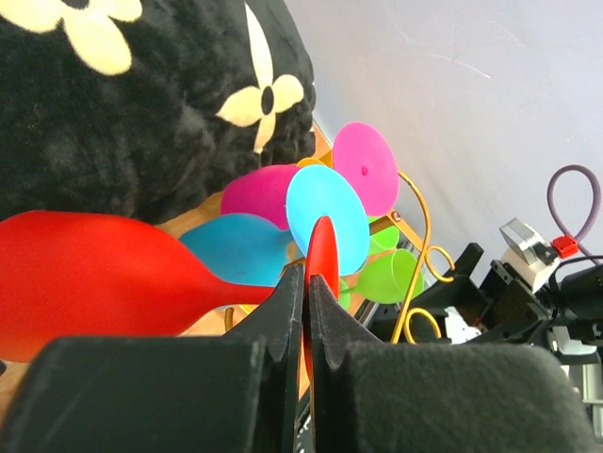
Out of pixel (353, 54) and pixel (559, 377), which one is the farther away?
pixel (353, 54)
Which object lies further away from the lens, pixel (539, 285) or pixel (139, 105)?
pixel (539, 285)
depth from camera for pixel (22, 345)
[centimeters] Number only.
16.0
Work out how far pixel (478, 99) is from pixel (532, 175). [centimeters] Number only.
18.8
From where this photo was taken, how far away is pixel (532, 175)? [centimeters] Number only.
72.9
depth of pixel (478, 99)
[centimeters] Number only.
70.9
